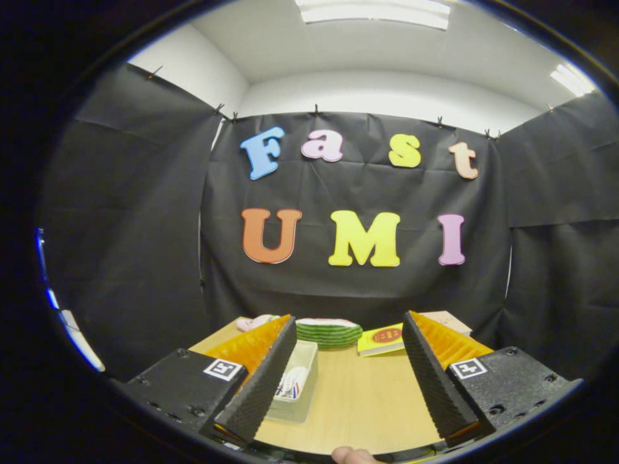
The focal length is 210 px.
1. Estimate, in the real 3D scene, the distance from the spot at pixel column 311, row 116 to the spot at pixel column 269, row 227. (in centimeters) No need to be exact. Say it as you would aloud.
eighty-eight centimetres
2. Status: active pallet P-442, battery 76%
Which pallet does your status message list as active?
The active pallet is P-442.
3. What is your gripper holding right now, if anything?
Nothing, the jaws are open.
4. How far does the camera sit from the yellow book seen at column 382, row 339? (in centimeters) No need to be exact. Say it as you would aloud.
seventy centimetres
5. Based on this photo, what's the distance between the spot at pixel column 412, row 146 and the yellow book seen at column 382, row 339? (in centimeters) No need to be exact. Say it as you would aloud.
one hundred twenty-one centimetres
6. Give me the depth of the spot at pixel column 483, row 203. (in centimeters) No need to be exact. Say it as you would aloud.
ninety-two centimetres
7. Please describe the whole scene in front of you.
Black curtains surround a light wooden table, and colourful letters on the back curtain spell "Fast UMI". On the table are a pale box-like container, a green striped object and a yellow item that looks like a book, among other things. My two gripper jaws reach in from below, and a fingertip shows at the bottom edge.
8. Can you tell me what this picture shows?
It shows an open two-jaw gripper over a light wooden table with a few items on it, in front of a black curtain with colourful letters.
